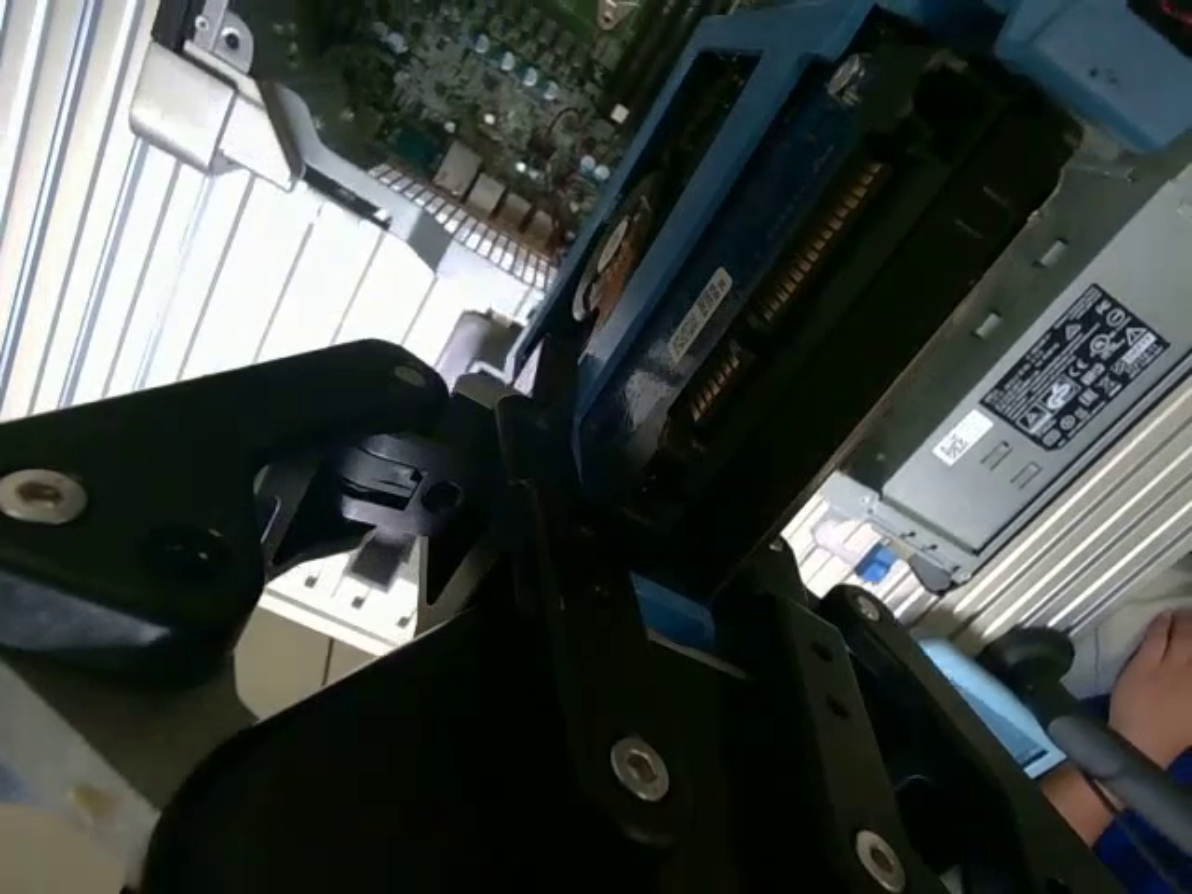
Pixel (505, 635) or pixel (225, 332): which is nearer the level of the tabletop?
pixel (225, 332)
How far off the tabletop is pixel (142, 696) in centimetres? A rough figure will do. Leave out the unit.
42
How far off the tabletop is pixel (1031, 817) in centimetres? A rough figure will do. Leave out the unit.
41
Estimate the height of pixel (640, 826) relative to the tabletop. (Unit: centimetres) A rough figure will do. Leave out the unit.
42
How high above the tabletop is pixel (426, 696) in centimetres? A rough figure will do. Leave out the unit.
41
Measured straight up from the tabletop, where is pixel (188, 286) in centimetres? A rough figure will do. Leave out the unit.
0
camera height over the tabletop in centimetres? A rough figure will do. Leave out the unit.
46
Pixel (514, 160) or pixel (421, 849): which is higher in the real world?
pixel (421, 849)
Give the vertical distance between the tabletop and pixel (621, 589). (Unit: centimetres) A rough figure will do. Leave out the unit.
39
